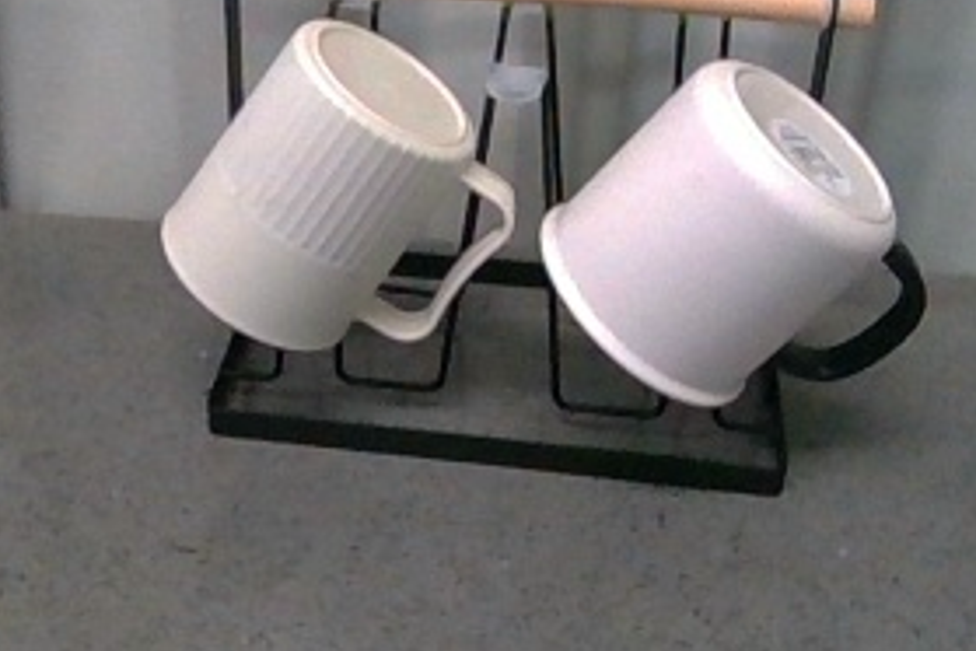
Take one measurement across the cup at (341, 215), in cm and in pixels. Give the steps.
Actual span ≈ 11.5 cm
Endpoints: (252, 338), (438, 84)
Apparent span = sqrt((438 - 252)^2 + (338 - 84)^2) = 315 px
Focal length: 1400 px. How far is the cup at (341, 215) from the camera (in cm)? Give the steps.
Depth = focal length * actual span / apparent span = 1400 * 11.5 / 315 = 51.1 cm
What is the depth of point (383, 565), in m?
0.50
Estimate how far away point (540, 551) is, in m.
0.50
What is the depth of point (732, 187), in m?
0.45
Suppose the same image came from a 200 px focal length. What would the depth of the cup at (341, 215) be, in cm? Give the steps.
Depth = focal length * actual span / apparent span = 200 * 11.5 / 315 = 7.3 cm
